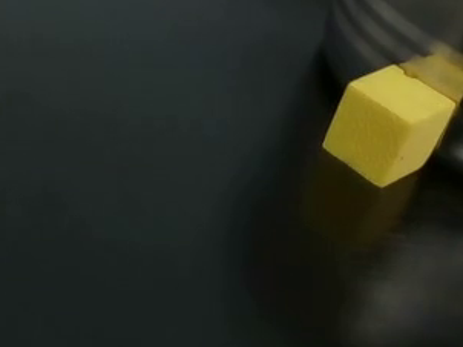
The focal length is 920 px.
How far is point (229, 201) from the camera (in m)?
0.40
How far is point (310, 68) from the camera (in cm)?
51.6
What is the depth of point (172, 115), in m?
0.45
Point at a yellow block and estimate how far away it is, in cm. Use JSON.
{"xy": [391, 118], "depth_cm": 41.9}
